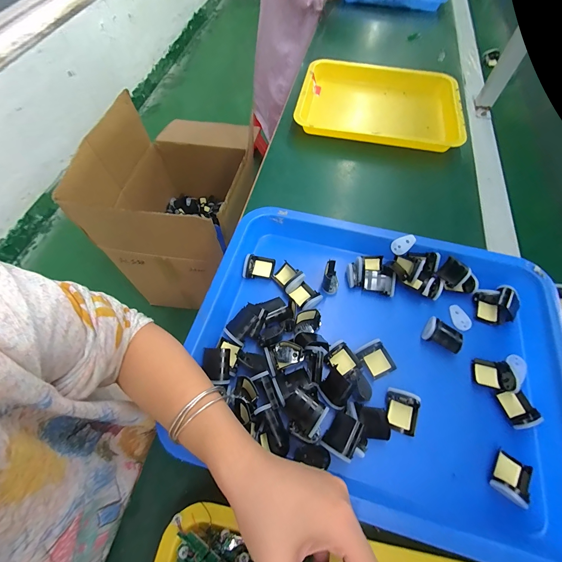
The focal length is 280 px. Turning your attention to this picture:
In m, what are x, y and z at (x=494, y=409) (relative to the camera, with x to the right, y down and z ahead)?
(0.249, 0.150, 0.329)

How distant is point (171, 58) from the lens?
2066 millimetres

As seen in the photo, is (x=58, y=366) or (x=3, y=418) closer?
(x=3, y=418)

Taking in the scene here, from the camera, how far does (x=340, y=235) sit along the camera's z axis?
0.429 meters

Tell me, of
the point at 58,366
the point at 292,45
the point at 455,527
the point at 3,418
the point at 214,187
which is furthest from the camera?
the point at 214,187

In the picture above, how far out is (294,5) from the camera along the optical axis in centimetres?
87.8

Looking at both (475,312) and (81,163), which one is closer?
(475,312)

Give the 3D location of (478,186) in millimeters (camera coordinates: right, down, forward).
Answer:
(363, -173, 522)

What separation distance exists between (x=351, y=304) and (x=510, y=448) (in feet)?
0.763

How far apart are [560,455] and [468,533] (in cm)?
13.2

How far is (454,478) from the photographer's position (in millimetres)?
296

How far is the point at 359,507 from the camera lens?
0.843 feet

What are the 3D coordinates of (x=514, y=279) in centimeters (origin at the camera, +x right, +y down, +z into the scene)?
(31.9, -0.1, 38.6)

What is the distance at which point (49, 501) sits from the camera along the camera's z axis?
0.654 ft

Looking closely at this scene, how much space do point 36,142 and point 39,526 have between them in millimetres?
1607

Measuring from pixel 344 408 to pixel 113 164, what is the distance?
96.5 centimetres

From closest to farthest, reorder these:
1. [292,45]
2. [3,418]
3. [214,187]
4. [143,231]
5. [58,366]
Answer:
1. [3,418]
2. [58,366]
3. [143,231]
4. [292,45]
5. [214,187]

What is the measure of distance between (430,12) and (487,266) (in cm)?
96.3

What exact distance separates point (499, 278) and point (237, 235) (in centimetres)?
37.5

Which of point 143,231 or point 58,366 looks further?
point 143,231

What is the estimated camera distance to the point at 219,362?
12.95 inches

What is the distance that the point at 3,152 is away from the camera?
115.9 cm

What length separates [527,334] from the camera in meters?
0.361
